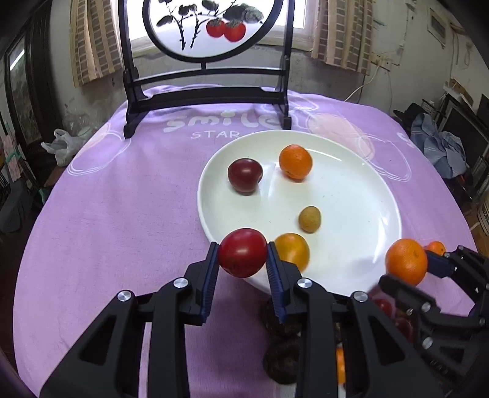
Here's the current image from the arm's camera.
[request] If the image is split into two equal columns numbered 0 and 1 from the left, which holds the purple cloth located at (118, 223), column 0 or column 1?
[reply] column 0
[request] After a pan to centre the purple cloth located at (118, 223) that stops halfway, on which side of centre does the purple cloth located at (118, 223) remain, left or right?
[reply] left
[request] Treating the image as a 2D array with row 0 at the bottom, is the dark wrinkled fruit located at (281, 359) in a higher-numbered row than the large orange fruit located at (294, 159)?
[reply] no
